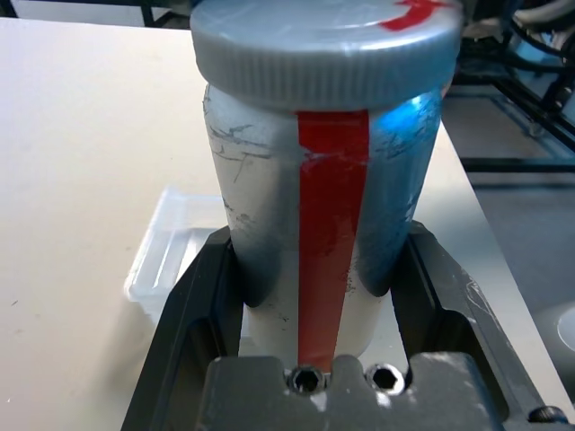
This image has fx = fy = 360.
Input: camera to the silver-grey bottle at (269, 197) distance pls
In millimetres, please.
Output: Maybe 81 millimetres.
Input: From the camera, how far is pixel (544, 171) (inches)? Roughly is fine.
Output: Approximately 58 inches.
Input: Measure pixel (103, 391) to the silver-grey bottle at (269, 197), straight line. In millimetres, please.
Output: Roughly 161 millimetres.
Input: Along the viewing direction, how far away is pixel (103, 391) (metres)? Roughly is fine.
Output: 0.18 metres from the camera.
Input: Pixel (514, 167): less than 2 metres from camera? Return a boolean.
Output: True
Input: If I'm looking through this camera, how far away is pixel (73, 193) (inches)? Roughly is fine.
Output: 12 inches.
